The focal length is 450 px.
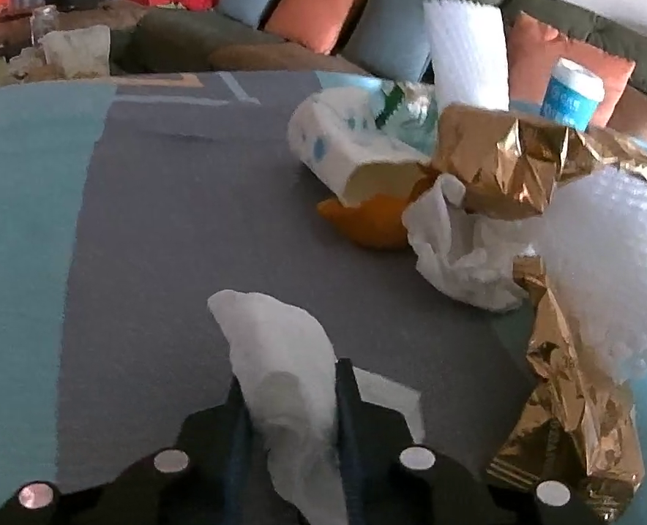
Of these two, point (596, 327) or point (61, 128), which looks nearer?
point (596, 327)

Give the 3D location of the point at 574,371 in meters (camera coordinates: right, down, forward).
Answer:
(0.085, 0.036, 0.130)

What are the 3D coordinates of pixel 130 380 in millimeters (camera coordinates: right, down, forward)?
(-59, 37, 126)

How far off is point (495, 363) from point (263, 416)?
0.099 metres

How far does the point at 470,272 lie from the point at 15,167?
23.8 cm

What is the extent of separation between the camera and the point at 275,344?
0.359 feet

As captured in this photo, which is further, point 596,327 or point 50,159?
point 50,159

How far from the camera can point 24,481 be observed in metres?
0.092

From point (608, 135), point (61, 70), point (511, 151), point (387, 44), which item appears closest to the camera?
point (511, 151)

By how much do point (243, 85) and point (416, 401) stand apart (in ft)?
0.932

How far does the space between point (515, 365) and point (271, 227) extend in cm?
11.9

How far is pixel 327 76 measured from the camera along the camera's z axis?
1.250ft

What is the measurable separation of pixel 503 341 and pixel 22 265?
19.7 centimetres

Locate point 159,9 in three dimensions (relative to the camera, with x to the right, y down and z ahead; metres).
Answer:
(-0.851, -1.355, 1.991)

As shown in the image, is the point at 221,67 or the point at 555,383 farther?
the point at 221,67

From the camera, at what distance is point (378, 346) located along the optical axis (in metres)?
0.156

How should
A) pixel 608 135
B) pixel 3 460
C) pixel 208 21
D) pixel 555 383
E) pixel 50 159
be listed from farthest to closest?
pixel 208 21, pixel 608 135, pixel 50 159, pixel 555 383, pixel 3 460

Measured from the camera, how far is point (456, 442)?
0.426ft

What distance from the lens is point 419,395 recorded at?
14.2cm

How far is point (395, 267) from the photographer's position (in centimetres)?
19.2

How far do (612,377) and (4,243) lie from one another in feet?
0.821

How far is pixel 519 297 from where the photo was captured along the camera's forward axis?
0.573 feet

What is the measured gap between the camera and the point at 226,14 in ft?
6.617
